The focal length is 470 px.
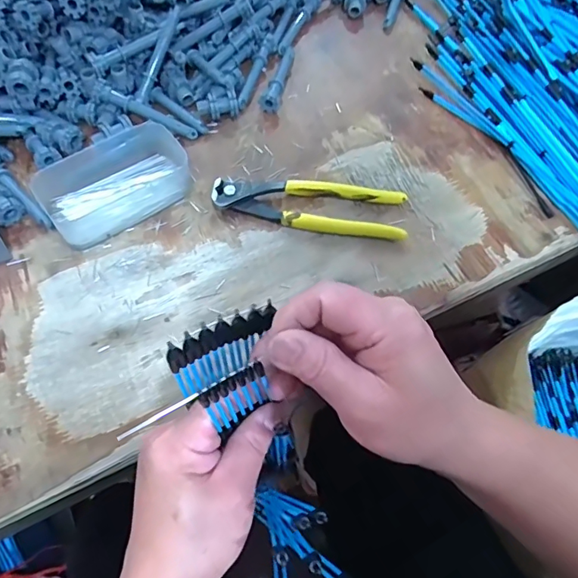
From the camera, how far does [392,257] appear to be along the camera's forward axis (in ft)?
1.310

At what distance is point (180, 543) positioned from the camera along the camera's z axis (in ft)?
0.702

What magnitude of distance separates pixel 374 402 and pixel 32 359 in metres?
0.262

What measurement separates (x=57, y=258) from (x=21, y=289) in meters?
0.036

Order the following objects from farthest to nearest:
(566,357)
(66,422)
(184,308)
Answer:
(566,357), (184,308), (66,422)

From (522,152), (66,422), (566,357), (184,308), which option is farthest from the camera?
(566,357)

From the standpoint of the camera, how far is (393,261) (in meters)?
0.397

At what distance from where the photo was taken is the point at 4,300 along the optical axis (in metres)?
0.363

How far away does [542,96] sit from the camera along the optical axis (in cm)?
47.7

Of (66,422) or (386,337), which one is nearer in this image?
(386,337)

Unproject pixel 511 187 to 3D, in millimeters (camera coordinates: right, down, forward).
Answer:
(205, -93, 437)

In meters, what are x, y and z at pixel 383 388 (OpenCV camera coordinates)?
(0.041, 0.043, 0.204)

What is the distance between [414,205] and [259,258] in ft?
0.491

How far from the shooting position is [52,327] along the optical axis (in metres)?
0.354

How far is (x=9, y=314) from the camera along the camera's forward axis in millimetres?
358

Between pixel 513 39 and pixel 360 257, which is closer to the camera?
pixel 360 257

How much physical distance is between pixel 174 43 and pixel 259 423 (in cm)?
40.6

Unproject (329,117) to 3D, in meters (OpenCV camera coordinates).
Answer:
(0.040, -0.171, 0.474)

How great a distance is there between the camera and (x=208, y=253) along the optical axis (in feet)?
1.284

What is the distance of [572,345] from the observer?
0.669 m

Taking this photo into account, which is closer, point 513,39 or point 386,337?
point 386,337

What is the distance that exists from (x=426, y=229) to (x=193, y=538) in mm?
306

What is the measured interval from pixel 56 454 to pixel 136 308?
114 mm
